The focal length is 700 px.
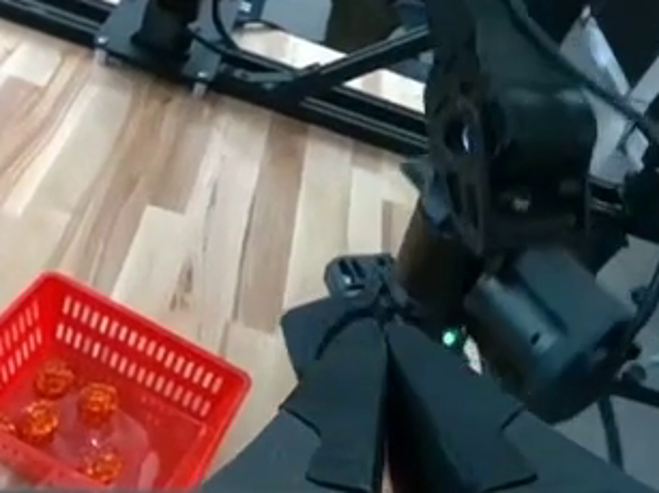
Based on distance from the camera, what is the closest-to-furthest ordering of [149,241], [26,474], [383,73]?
1. [26,474]
2. [149,241]
3. [383,73]

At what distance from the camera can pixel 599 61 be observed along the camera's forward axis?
12.260ft

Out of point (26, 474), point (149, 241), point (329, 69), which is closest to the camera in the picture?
point (26, 474)

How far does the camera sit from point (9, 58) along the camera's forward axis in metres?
0.67

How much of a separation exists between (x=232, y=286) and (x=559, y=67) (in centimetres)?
32.2

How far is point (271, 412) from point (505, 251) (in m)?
0.24

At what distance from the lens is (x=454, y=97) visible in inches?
13.32

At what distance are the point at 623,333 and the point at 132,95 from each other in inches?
21.29

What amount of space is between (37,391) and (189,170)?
26.8 centimetres

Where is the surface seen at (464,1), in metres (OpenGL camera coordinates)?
(0.067, 0.122, -0.343)

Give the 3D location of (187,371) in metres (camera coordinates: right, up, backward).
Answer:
(-0.093, -0.083, -0.460)

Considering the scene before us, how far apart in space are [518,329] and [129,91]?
0.52 meters

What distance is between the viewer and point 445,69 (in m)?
0.35

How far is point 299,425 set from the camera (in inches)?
2.79

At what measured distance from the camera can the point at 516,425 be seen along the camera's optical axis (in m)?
0.07

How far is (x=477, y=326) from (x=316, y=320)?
0.10 metres

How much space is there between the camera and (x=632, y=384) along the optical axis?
1.98m

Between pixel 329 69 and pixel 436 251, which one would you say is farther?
pixel 329 69

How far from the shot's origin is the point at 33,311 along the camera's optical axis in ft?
1.45

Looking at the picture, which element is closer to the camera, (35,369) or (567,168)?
(567,168)

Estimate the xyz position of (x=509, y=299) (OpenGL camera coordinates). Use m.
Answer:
(0.086, -0.025, -0.331)

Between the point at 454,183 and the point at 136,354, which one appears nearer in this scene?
the point at 454,183

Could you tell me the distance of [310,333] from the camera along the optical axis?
39.8cm
